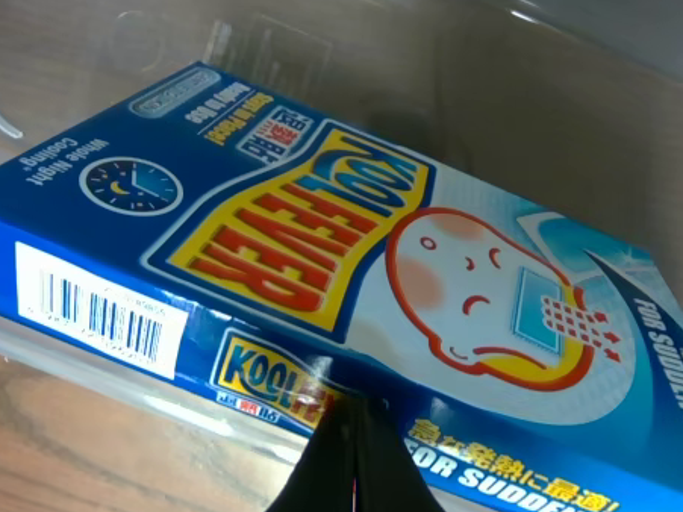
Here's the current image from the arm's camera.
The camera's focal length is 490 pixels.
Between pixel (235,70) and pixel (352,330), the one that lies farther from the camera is pixel (235,70).
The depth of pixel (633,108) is seventeen centimetres.
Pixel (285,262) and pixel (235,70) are eleven centimetres apart.
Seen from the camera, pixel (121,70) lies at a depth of eighteen centimetres.
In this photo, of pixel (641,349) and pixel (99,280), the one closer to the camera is pixel (99,280).
